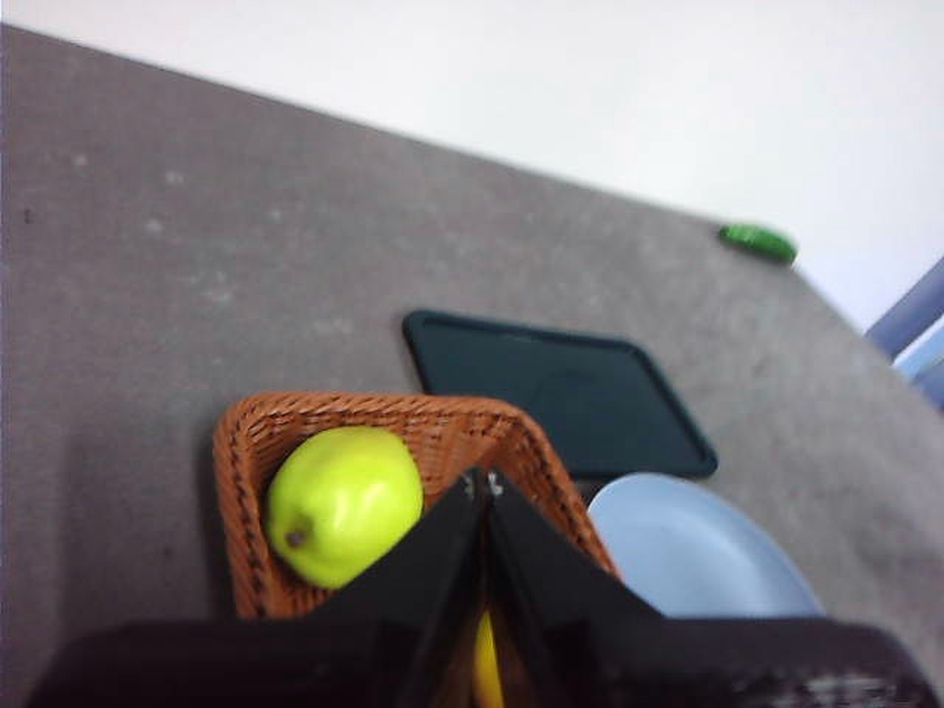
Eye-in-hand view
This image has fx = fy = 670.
displacement to the green apple, fingertip origin, gripper axes
Give it in centimetres. Leave out the unit. Count right and down and forward as positive.
Answer:
(-6.1, 9.0, 14.1)
What's the left-right and up-down distance between where the gripper is pointing and the plate seen at (689, 553), in centimetres? Leave out the unit. Count right and down as positive.
Answer:
(15.2, 23.9)
In which direction and by how much should the end effector translate sideways to align with the wicker basket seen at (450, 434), in centimetres? Leave out the unit. Positive means right.
Answer:
-2.0
